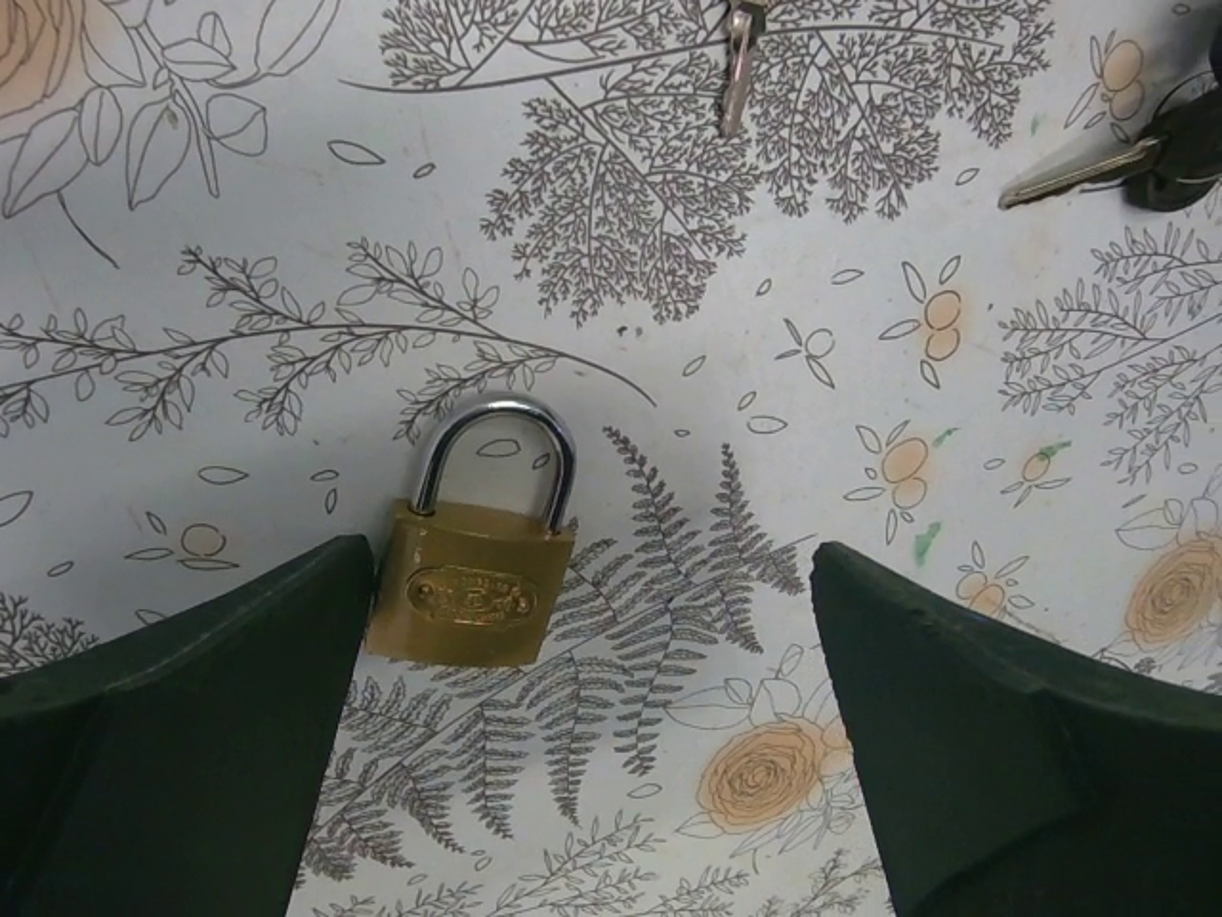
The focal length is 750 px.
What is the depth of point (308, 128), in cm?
12.0
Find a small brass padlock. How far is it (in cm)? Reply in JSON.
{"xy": [472, 574], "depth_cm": 14.6}
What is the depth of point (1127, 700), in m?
0.072
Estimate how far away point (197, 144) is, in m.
0.117
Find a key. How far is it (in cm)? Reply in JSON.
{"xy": [739, 56], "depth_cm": 13.3}
